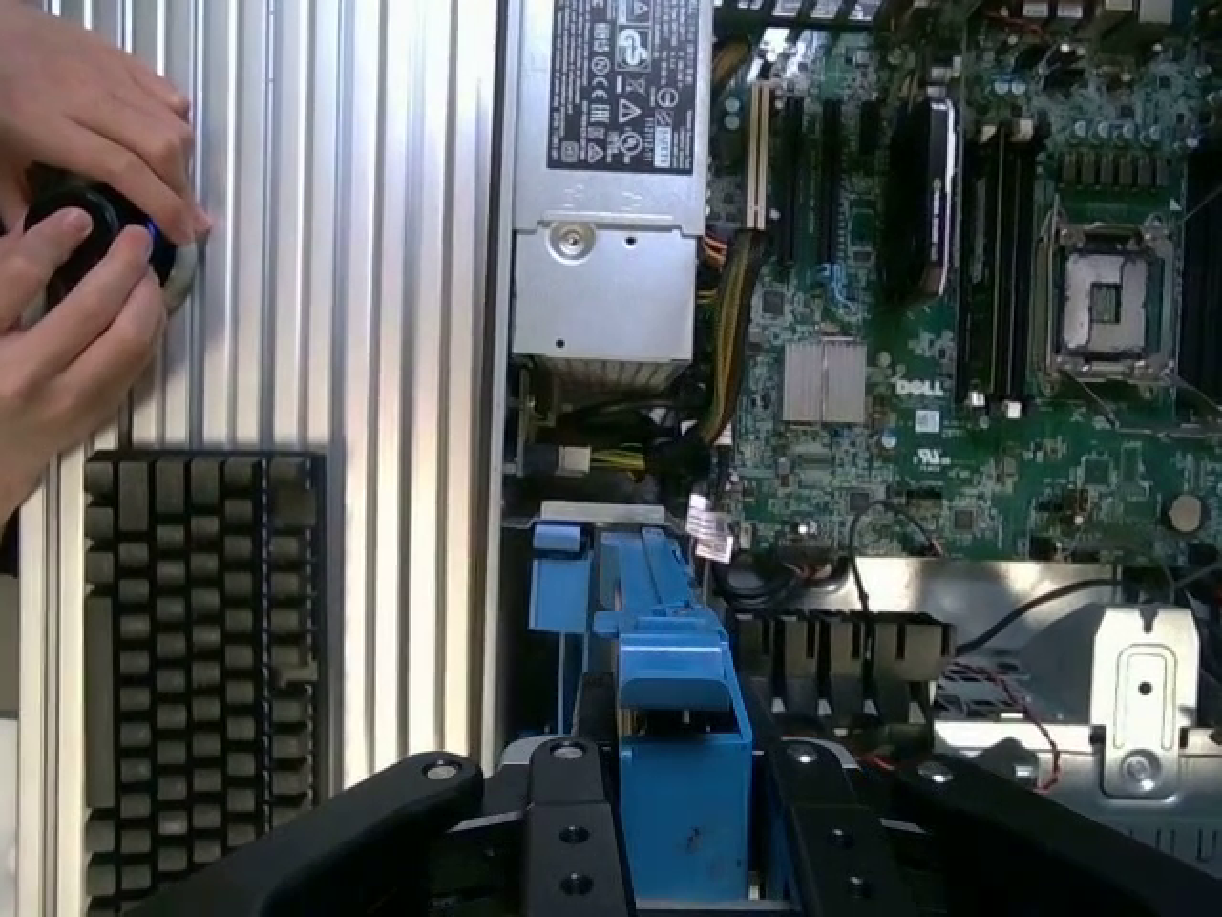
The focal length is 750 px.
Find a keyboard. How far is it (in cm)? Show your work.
Position in the image: (201, 650)
Endpoints: (87, 682), (320, 683)
Size in pixels = sqrt((320 - 87)**2 + (683 - 682)**2) = 233 px
Actual size ~ 12.2 cm
Depth = focal length * actual size / size in pixels = 750 * 12.2 / 233 = 39.3 cm
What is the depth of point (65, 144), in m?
0.36
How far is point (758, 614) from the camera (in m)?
0.35
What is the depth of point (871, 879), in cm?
7.7
